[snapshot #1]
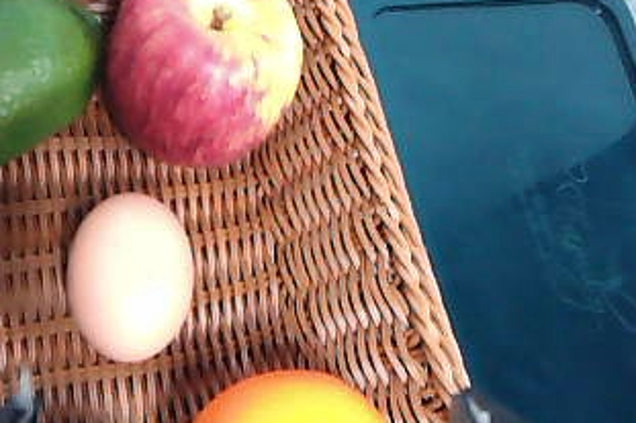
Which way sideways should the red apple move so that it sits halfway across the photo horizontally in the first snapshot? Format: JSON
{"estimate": "right"}
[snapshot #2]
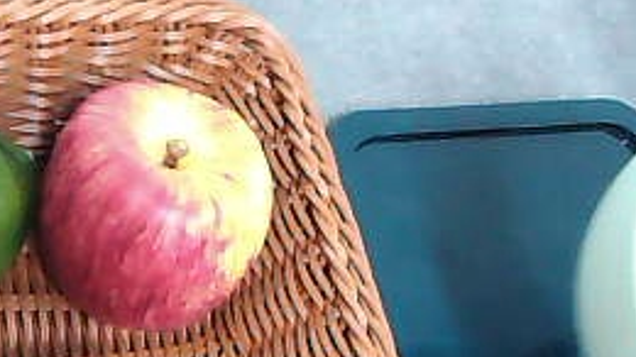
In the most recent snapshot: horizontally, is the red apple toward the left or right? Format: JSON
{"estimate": "left"}
